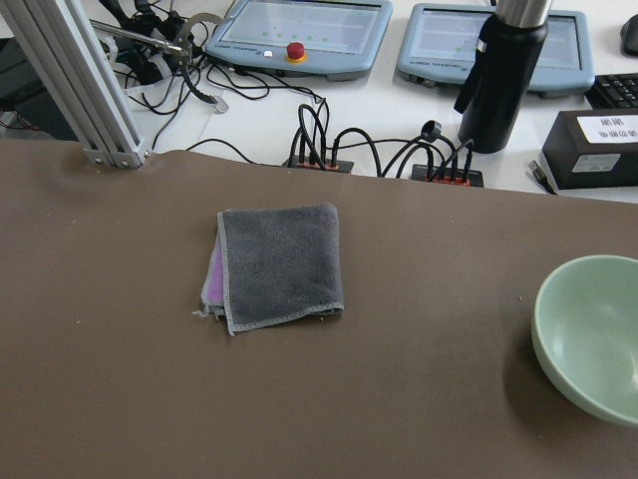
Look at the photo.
**Give me the depth of the spot at pixel (27, 316). A rough figure will do.**
43 centimetres

**The spot at pixel (411, 242) further away than the spot at pixel (424, 41)? Reply YES or NO.**
NO

**The spot at pixel (587, 47) and the spot at pixel (241, 442): which of them is farther from the lens?**
The spot at pixel (587, 47)

